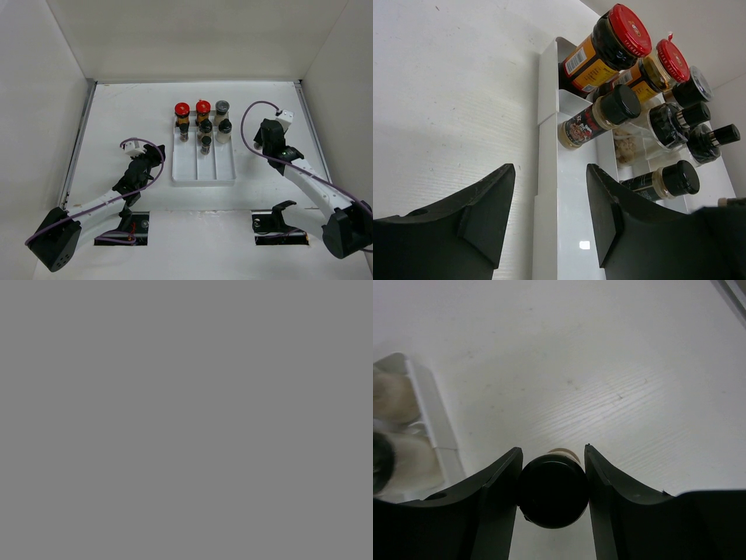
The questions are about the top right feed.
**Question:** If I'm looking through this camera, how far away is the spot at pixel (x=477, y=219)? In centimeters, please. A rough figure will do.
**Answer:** Around 8 centimeters.

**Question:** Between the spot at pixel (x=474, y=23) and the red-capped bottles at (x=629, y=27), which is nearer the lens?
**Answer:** The red-capped bottles at (x=629, y=27).

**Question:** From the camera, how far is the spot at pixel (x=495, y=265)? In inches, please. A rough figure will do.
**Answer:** Around 4 inches.

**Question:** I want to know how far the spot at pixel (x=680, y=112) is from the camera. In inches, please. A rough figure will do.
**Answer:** Around 11 inches.

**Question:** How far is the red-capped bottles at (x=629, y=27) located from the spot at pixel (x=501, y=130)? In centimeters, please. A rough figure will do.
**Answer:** Around 18 centimeters.

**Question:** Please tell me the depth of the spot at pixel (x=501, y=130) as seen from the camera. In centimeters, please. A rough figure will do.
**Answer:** Around 27 centimeters.

